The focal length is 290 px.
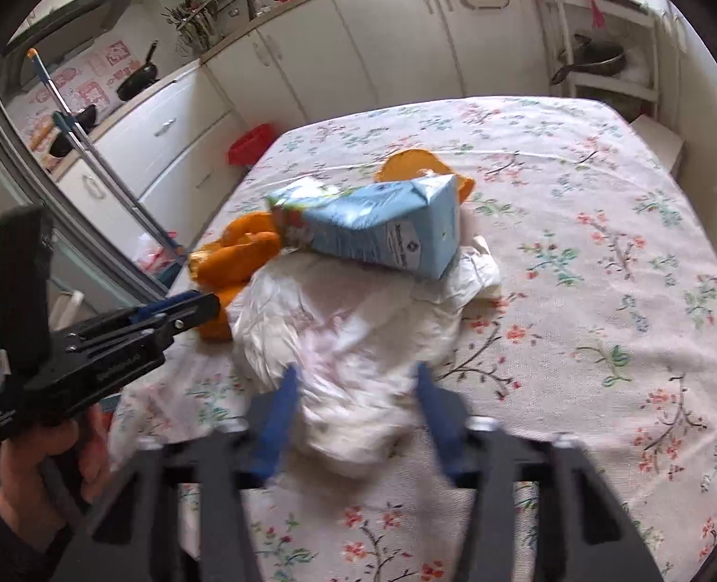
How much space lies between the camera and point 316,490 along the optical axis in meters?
0.115

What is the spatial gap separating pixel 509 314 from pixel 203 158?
4.697 feet

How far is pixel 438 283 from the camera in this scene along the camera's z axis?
143 mm

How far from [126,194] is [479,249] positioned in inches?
30.39

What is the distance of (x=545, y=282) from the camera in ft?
0.446

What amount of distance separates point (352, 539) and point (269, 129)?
4.929 feet

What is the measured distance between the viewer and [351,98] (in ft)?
3.527

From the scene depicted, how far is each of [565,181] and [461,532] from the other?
0.774ft

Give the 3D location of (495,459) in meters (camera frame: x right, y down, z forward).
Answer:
(0.035, 0.043, 0.059)

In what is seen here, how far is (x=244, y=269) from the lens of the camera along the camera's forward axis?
0.667ft

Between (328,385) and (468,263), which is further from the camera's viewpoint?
(468,263)

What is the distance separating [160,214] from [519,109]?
1.250m

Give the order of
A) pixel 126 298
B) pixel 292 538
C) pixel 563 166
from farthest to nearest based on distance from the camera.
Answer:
pixel 126 298
pixel 563 166
pixel 292 538

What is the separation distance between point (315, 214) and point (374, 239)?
0.140ft

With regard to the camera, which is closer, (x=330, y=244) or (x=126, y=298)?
(x=330, y=244)

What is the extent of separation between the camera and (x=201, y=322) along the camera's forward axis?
17.0cm

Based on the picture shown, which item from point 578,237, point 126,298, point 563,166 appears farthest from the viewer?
point 126,298

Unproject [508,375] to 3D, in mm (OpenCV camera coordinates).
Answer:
(70, 39, 118)

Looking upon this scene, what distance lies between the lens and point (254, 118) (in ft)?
4.092

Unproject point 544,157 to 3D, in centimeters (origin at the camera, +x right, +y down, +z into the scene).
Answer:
(15.9, -11.6, 19.1)

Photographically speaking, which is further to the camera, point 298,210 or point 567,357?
point 298,210

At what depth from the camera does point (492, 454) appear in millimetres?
61

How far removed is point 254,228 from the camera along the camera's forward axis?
220 millimetres
